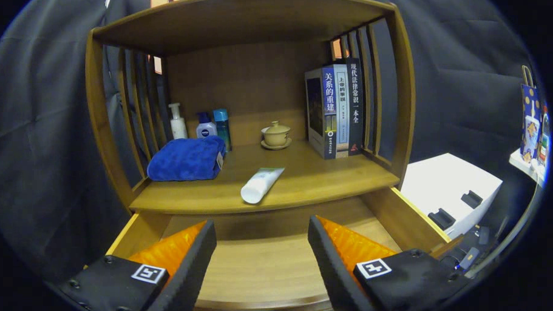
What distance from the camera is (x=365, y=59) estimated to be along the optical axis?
1.276 feet

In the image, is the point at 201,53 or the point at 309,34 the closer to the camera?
the point at 309,34

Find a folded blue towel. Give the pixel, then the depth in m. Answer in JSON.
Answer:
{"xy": [187, 159], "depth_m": 0.414}

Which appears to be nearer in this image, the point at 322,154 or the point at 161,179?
the point at 161,179

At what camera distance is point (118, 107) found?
2.586 ft

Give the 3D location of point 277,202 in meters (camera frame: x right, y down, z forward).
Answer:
(0.002, 0.091, 0.326)

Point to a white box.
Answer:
(450,188)

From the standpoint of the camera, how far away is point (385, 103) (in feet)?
3.062

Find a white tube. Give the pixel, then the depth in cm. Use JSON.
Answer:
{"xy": [260, 185], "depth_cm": 31.9}

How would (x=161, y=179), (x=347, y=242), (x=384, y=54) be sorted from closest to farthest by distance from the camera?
(x=347, y=242) → (x=161, y=179) → (x=384, y=54)

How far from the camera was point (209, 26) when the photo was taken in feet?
1.076

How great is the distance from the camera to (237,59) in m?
0.546

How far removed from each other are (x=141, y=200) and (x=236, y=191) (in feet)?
0.660

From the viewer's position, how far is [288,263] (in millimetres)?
325

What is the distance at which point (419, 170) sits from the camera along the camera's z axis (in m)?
0.647

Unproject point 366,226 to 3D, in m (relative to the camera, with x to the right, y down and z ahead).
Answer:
(0.209, 0.188, 0.395)

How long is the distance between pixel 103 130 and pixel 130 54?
0.245m

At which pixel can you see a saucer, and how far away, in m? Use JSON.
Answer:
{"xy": [276, 148], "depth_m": 0.578}

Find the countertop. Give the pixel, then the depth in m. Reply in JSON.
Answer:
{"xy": [328, 176], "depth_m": 0.400}

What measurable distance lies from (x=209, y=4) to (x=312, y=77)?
0.336 m

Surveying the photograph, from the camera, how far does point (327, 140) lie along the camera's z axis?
470 mm

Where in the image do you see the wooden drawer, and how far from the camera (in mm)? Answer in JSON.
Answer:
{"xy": [401, 221], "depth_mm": 312}

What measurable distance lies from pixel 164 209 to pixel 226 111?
36.5cm
